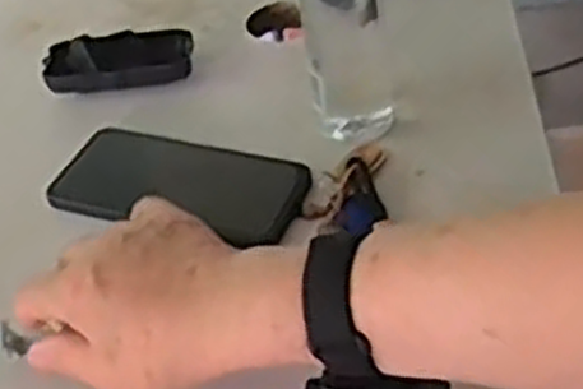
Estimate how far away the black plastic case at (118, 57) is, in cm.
78.6
